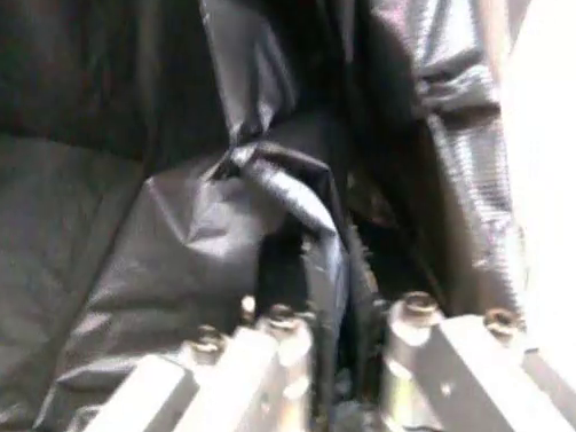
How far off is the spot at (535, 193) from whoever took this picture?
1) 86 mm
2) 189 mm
2)
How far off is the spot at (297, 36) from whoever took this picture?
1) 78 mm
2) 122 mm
2)
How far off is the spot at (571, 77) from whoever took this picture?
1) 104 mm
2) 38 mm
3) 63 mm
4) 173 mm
4)
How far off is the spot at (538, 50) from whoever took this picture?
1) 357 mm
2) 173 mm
2)
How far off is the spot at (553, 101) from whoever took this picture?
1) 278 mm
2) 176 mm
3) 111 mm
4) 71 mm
2)
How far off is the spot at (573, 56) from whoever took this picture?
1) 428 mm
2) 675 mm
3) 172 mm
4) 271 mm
3)
